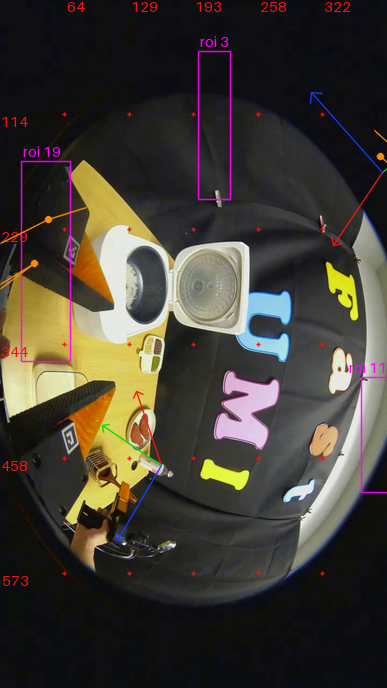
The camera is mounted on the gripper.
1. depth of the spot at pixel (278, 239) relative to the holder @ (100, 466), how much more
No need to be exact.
The spot at pixel (278, 239) is 33 centimetres farther back.
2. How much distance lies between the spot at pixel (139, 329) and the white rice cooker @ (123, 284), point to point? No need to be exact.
~15 centimetres
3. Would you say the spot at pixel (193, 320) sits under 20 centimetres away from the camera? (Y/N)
N
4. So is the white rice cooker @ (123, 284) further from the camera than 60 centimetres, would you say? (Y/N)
N
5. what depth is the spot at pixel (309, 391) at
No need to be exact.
Approximately 60 centimetres.
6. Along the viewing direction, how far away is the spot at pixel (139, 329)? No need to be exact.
The spot at pixel (139, 329) sits about 41 centimetres away.
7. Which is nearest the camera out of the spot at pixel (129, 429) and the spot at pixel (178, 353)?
That's the spot at pixel (129, 429).
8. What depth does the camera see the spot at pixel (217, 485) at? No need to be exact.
73 centimetres, roughly.
